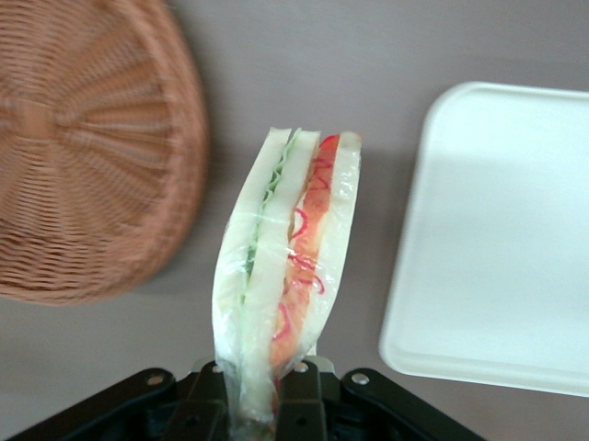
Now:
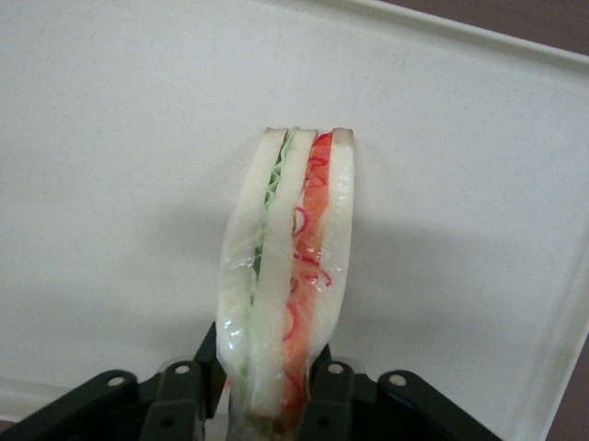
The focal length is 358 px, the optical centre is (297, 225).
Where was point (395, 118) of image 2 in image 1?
out of view
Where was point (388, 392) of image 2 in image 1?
on the gripper
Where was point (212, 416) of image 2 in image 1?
on the gripper
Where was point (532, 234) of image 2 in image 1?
out of view
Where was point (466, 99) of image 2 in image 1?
out of view
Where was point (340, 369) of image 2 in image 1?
on the gripper
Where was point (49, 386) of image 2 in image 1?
[452, 354]
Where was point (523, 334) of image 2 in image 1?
out of view
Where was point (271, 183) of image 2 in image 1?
moved
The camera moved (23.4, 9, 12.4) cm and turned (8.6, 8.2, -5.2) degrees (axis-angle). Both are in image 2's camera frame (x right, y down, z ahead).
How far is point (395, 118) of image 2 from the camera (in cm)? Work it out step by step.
Match in image 1: out of view, so can't triangulate
Depth ≈ 18.9 cm
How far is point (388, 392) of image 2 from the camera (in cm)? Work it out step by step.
Match in image 1: it moves with the camera, so can't triangulate
Depth ≈ 10.3 cm
